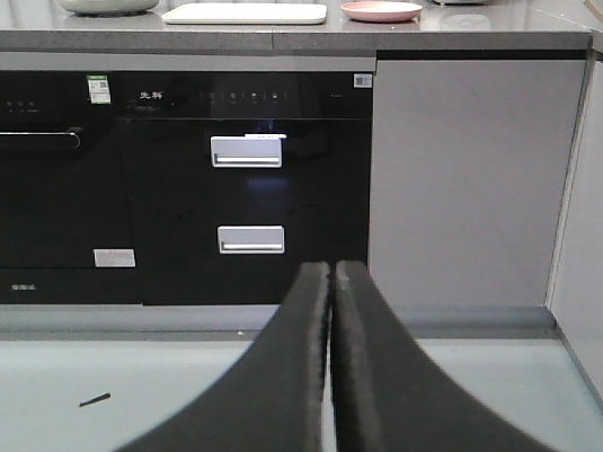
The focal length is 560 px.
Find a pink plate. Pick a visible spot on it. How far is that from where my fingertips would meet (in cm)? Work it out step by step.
Where the fingertips would meet: pixel (333, 302), depth ~ 12.0 cm
Pink plate: pixel (405, 12), depth ~ 127.4 cm
Ahead = object depth - fingertip depth = 127.4 - 12.0 = 115.4 cm
Right of the fingertips ~ 16.4 cm
Down from the fingertips ~ -37.3 cm
Distance = sqrt(ahead**2 + right**2 + down**2) = sqrt(115.4**2 + 16.4**2 + (-37.3)**2) = 122.4 cm
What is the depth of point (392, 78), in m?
1.231
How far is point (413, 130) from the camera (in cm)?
128.0
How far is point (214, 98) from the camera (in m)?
1.255
